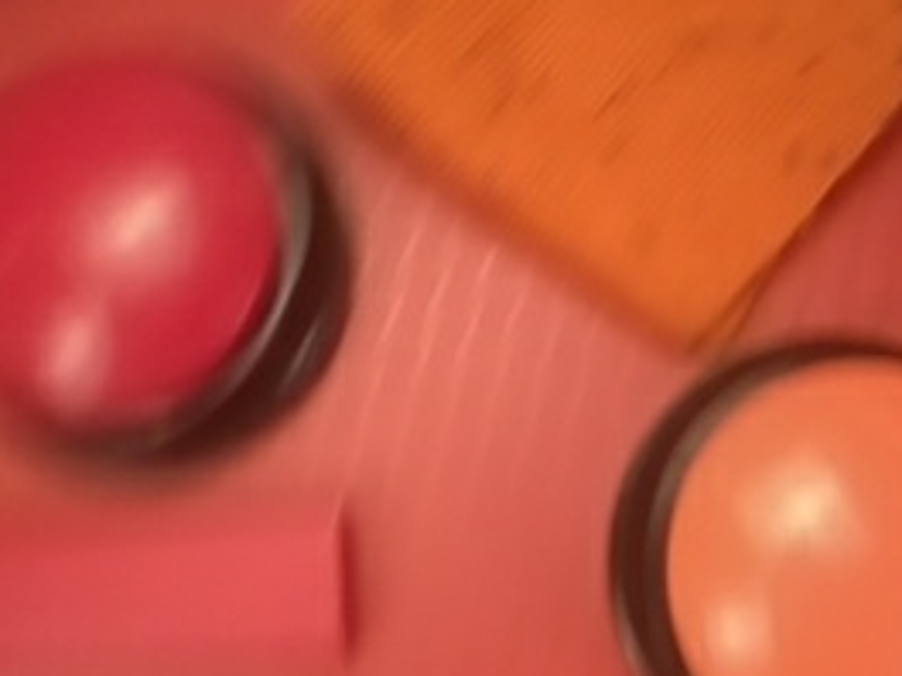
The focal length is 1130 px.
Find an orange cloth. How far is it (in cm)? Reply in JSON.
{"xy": [644, 18], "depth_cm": 22.6}
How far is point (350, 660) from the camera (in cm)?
23.1
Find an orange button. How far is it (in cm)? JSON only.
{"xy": [862, 507], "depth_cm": 19.9}
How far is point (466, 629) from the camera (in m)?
0.232
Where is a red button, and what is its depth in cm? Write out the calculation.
Position in the image: (104, 216)
Endpoints: (105, 63), (105, 431)
Apparent size = 431 − 63 = 368 px
Actual size ≈ 7.2 cm
Distance = focal length × actual size ÷ apparent size = 1130 × 7.2 ÷ 368 = 22.1 cm
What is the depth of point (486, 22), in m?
0.222
